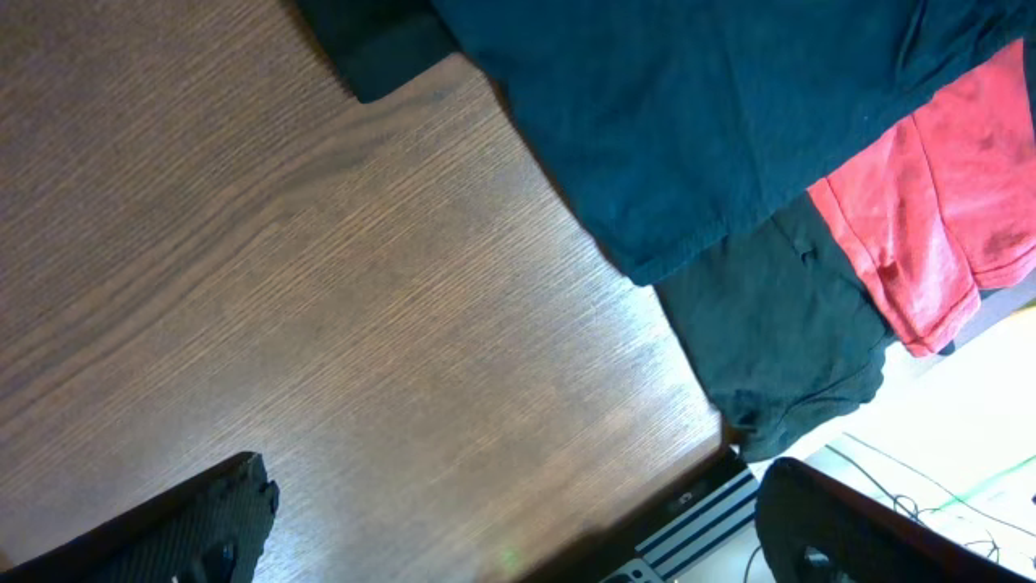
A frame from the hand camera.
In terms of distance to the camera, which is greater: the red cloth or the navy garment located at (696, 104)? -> The red cloth.
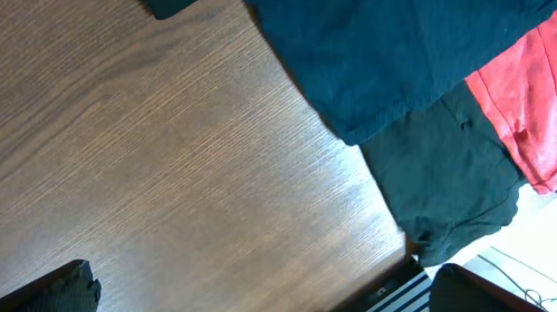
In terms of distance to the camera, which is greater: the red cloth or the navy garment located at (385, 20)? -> The red cloth.
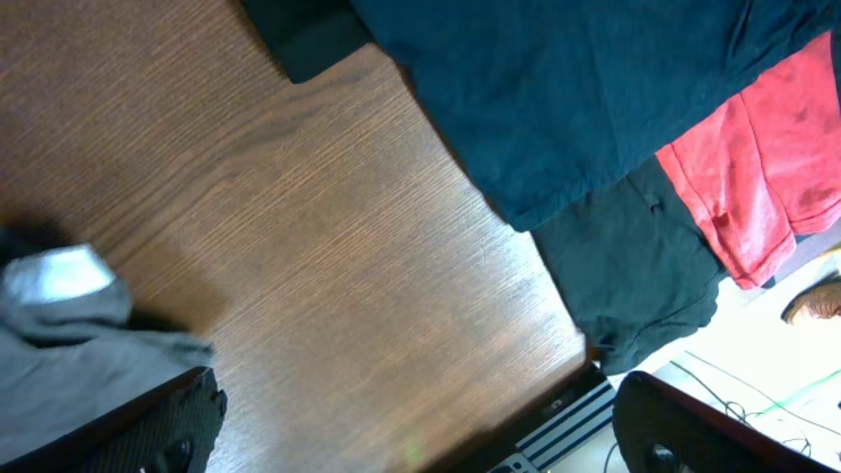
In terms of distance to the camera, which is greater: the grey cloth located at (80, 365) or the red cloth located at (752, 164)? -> The red cloth.
